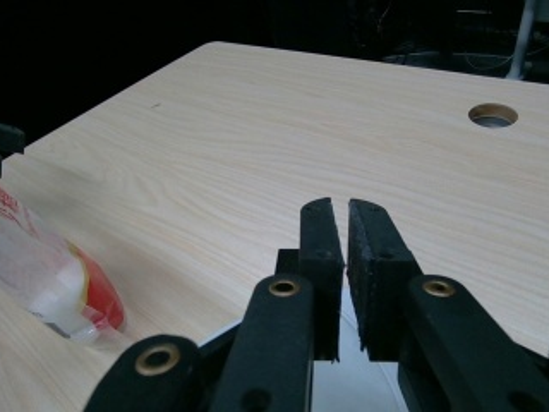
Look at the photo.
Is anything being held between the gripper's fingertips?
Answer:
No, nothing is held
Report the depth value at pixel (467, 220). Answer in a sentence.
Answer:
The image puts pixel (467, 220) at a depth of 296 millimeters.
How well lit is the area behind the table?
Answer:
It is very dark, with little detail visible.
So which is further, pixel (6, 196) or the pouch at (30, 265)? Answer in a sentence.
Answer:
For pixel (6, 196) versus the pouch at (30, 265), the deeper object is pixel (6, 196).
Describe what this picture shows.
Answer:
A black gripper reaches over a light wood-grain table with a red and white plastic-wrapped item on the left, a white object beneath the gripper and a round hole in the tabletop.
